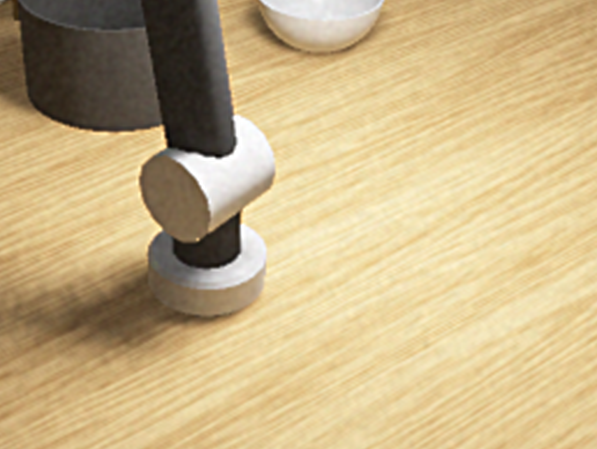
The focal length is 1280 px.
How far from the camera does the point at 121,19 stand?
1400 millimetres

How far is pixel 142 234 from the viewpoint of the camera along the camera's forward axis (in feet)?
3.697

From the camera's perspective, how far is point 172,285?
102.7 cm

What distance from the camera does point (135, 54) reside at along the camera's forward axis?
3.983ft

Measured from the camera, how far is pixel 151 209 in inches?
39.87

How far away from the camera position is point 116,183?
46.83 inches

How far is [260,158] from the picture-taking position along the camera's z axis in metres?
1.008
